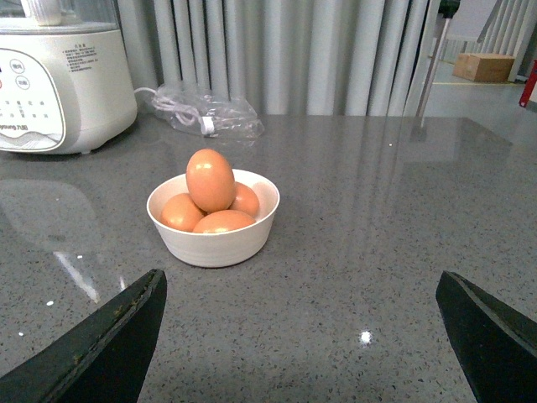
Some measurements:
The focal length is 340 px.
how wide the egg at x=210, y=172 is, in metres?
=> roughly 0.041 metres
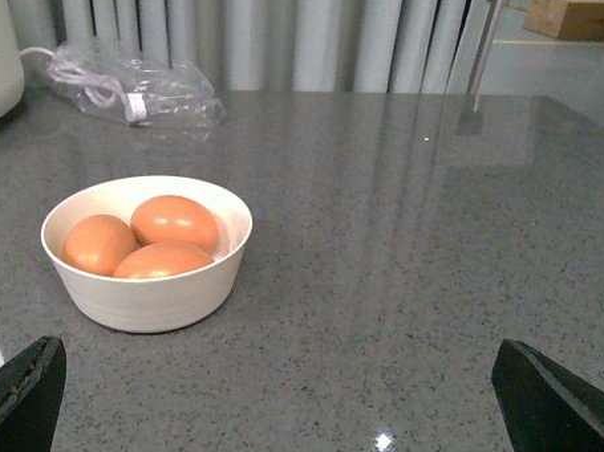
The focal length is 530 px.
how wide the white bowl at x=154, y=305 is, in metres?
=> roughly 0.107 metres
